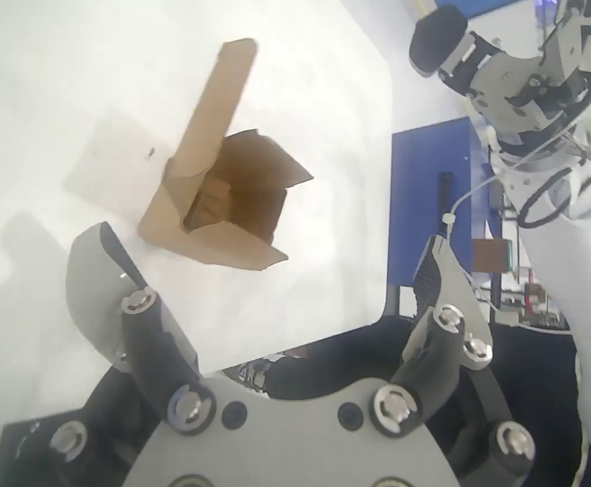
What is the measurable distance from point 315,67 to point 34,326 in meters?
0.460

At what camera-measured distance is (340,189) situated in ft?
1.550

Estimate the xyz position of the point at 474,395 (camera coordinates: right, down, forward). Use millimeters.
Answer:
(49, 42, 75)

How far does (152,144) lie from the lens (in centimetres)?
23.7

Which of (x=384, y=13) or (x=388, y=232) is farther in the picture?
(x=384, y=13)

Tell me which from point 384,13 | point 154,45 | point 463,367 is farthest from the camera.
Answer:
point 384,13

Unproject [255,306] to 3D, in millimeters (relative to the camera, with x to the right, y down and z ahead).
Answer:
(-48, 75, 334)

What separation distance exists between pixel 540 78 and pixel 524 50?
494.3cm

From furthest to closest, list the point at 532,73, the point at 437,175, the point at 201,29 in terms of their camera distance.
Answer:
the point at 437,175 > the point at 201,29 > the point at 532,73

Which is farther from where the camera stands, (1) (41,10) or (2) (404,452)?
(1) (41,10)

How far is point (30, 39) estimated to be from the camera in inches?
6.58

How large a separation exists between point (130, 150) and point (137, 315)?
20.3 centimetres

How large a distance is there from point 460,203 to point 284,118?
463 mm

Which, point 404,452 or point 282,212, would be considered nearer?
point 404,452

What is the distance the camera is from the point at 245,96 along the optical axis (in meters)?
0.313

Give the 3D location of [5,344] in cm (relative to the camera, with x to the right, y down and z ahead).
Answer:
(-19.1, 6.7, 16.8)

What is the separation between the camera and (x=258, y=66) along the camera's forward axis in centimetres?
32.6

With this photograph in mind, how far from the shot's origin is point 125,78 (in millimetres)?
217

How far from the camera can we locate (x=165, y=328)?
0.077m

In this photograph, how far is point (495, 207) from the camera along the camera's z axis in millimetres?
1005

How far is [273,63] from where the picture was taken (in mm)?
345

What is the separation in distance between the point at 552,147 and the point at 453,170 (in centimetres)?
40.2

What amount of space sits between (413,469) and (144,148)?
0.881 feet
